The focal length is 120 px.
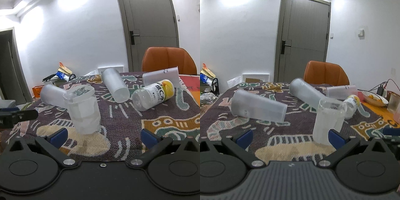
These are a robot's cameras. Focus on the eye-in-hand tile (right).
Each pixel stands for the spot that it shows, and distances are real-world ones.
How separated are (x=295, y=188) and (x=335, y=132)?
0.310 feet

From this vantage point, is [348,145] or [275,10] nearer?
[348,145]

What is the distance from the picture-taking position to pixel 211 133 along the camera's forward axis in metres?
0.210

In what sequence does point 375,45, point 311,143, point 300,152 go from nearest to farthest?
point 300,152, point 311,143, point 375,45

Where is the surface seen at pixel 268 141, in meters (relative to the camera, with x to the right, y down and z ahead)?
(-0.069, 0.094, 0.237)

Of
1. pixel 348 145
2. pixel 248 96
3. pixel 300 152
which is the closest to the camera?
pixel 348 145

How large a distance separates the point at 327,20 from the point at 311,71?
140.6 cm

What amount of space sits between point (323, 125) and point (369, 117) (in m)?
0.302

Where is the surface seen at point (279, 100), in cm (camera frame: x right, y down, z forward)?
(-8.0, 0.0, 44.4)

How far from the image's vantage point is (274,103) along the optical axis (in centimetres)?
30.1

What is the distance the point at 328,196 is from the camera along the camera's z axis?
0.035 metres

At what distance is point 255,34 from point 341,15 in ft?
4.423

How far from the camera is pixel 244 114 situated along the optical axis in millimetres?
282

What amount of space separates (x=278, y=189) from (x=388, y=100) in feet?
3.022

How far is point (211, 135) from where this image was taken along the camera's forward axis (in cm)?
20.6

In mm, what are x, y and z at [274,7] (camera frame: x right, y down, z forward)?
(-356, -1458, 1333)

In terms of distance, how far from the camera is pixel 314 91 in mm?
414

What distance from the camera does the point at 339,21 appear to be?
1.381 metres

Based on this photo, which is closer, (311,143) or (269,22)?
(311,143)

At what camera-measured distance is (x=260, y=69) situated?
169.0cm

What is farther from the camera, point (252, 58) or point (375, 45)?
point (252, 58)

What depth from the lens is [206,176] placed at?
3.3 cm

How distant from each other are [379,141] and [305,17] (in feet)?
6.579
